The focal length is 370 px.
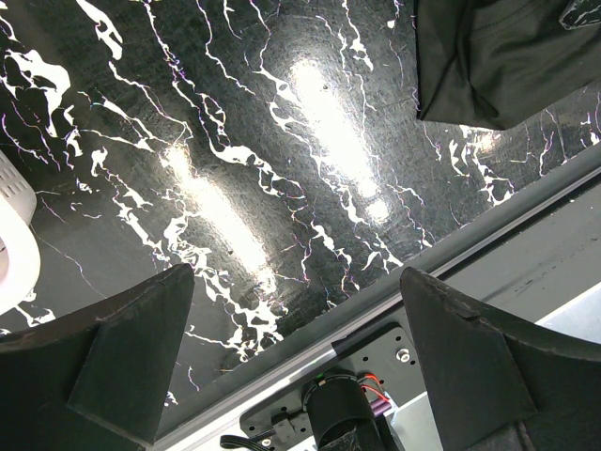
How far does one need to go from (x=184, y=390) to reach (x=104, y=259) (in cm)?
15.4

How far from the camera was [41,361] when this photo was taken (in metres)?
0.06

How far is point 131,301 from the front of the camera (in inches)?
3.99

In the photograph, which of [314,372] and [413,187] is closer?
[413,187]

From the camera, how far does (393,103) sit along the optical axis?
1.000ft

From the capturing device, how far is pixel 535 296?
0.40 metres

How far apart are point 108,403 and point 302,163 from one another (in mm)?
247

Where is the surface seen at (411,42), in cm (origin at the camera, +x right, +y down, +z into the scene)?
(8.8, -14.9, 29.1)

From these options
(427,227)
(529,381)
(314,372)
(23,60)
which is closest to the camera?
(529,381)

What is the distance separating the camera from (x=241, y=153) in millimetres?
295

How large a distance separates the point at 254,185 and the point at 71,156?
139mm

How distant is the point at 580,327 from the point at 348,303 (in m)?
0.30

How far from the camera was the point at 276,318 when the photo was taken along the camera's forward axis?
13.91 inches

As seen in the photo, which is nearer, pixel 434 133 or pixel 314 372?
pixel 434 133

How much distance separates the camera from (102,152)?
0.28 metres

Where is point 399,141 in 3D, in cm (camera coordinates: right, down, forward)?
(8.5, -7.6, 31.7)

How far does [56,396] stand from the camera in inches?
2.63

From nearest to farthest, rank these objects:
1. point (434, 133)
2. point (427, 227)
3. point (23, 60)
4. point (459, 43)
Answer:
point (23, 60), point (459, 43), point (434, 133), point (427, 227)

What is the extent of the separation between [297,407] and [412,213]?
233 millimetres

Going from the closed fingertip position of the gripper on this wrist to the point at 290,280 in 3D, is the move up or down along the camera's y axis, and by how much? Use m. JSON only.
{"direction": "down", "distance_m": 0.029}

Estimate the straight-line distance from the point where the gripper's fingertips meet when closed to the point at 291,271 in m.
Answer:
0.19

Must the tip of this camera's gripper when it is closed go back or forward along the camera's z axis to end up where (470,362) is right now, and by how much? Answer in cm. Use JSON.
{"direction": "back", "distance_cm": 5.8}

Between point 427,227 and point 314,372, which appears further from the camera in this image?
point 314,372

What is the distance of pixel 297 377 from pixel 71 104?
1.041 ft

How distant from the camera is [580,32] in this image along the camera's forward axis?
0.834 ft

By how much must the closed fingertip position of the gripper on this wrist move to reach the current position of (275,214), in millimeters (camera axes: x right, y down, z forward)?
(-21, -32, 169)

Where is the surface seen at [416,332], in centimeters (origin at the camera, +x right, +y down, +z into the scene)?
(4.2, 3.8, 13.3)
